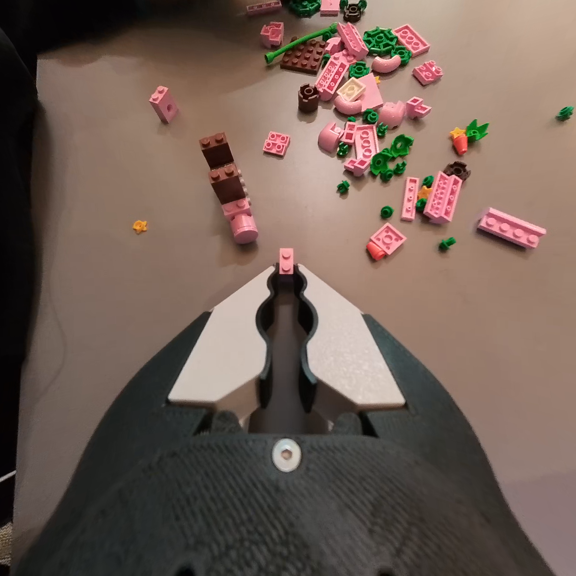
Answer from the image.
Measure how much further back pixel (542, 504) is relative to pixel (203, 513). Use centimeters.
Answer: Around 7.3 cm, I think.
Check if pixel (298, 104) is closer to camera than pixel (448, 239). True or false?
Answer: False.
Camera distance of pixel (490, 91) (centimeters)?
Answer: It's about 18.3 cm away.
